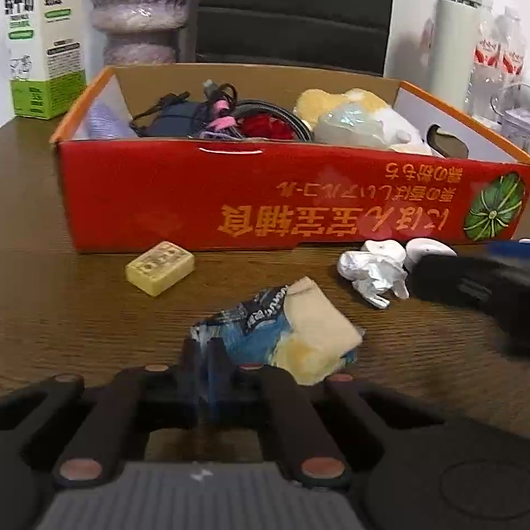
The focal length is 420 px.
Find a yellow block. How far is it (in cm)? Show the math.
Pixel: (161, 266)
Opposite edges: (134, 285), (186, 250)
Apparent span = sqrt((186 - 134)^2 + (285 - 250)^2) = 63 px
True span: about 3.4 cm
Distance from the camera = focal length * true span / apparent span = 420 * 3.4 / 63 = 22.7 cm
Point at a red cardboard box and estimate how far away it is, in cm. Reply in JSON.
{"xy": [291, 213], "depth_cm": 22.8}
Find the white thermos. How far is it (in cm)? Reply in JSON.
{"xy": [454, 36], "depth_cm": 41.3}
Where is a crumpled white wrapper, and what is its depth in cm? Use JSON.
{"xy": [372, 269], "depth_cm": 20.8}
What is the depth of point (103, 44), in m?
0.537
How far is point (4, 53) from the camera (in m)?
0.594
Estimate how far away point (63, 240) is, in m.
0.250
